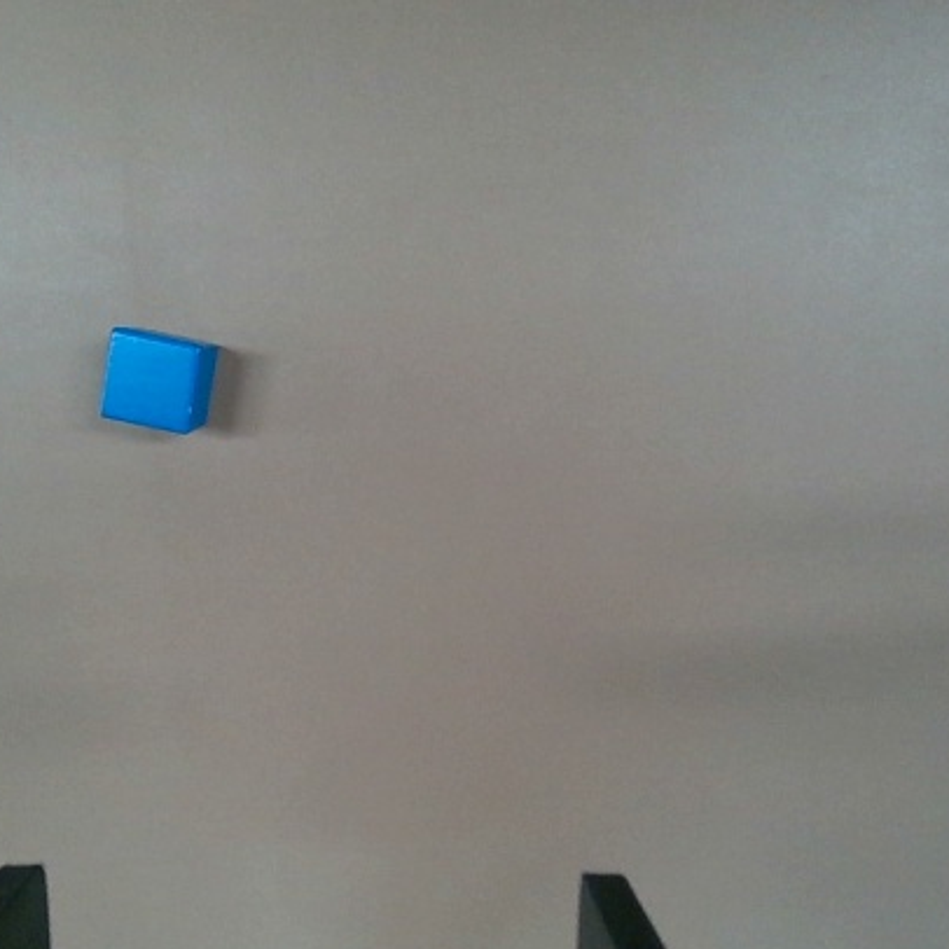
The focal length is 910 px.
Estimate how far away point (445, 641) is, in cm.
57.0
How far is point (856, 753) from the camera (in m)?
0.576
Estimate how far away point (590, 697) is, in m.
0.575
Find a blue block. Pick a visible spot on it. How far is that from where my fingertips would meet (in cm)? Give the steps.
Where the fingertips would meet: pixel (322, 894), depth ≈ 16.4 cm
Blue block: pixel (160, 375), depth ≈ 49.2 cm
Forward = object depth - fingertip depth = 49.2 - 16.4 = 32.8 cm
Right of the fingertips ≈ -11.0 cm
Down from the fingertips ≈ -16.3 cm
Distance = √(forward² + right² + down²) = √(32.8² + (-11.0)² + (-16.3)²) = 38.2 cm
